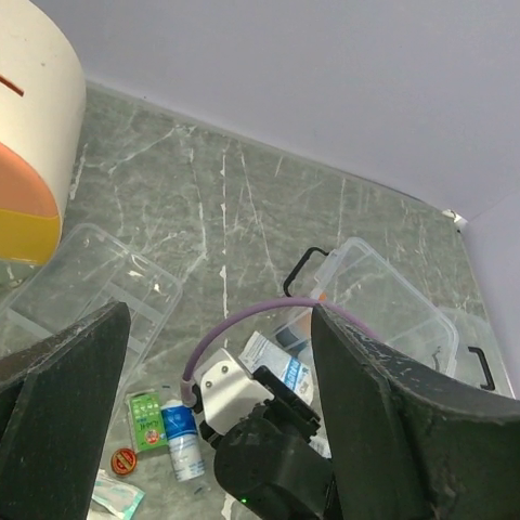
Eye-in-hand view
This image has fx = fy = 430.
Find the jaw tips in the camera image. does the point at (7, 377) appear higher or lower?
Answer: lower
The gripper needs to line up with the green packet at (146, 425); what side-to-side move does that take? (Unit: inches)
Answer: left: 3.9
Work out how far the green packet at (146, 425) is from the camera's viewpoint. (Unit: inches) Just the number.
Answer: 17.9
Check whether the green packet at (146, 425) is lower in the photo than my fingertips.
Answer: yes
